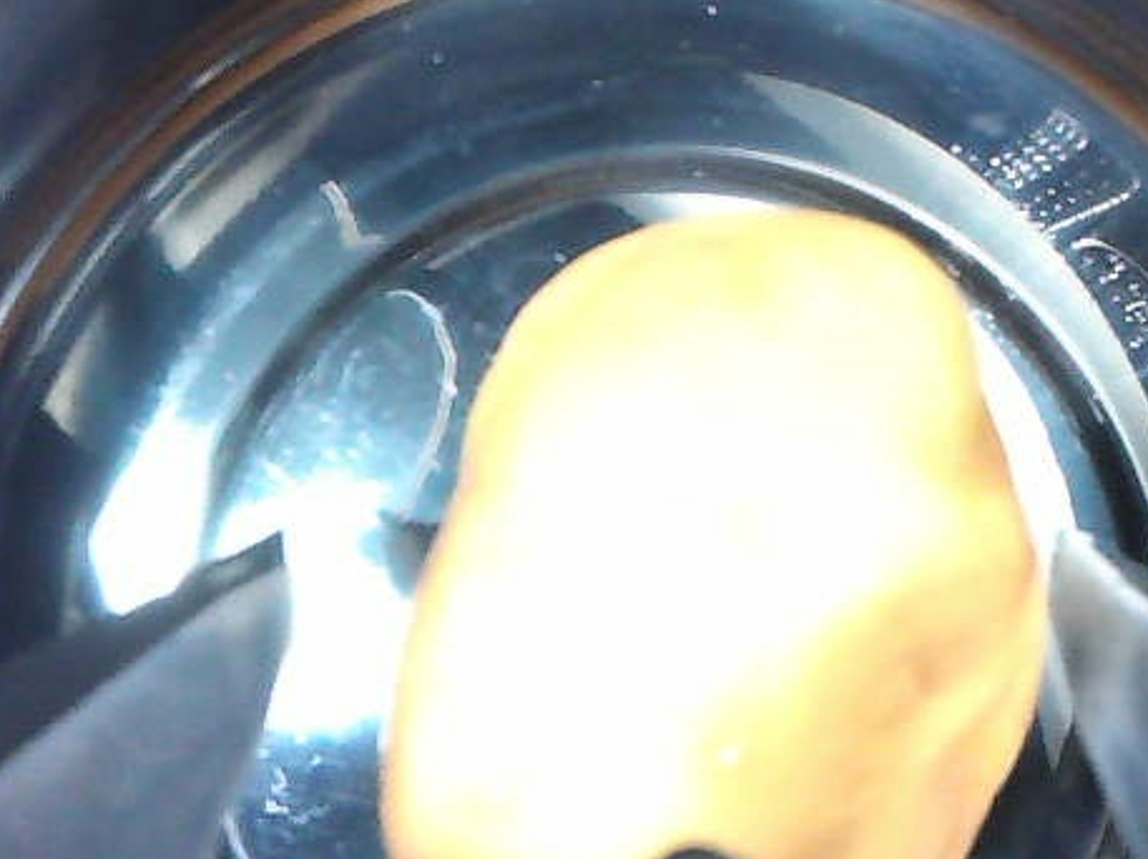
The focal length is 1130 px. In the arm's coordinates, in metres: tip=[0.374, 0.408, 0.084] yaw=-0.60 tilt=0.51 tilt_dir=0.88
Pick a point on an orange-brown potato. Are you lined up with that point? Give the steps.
Orange-brown potato: at (722, 571)
Going straight down, the gripper lands at: (676, 556)
Error right in the picture ≈ 0.001 m
Error up in the picture ≈ 0.001 m
Picture right, in the arm's axes = (cos(yaw), sin(yaw)) = (cos(-0.60), sin(-0.60)) = (0.825, -0.565)
Picture up, in the arm's axes = (-sin(yaw), cos(yaw)) = (0.565, 0.825)
Move = error right × picture right + error up × picture up = 0.001 × (0.825, -0.565) + 0.001 × (0.565, 0.825) = (0.001, 0.000) m
Target = tip + move = (0.374, 0.408) + (0.001, 0.000) = (0.375, 0.408) m
Length of the move = √(0.001² + 0.000²) = 0.001 m
Lined up (within 0.02 m)? 0.001 < 0.02, so yes
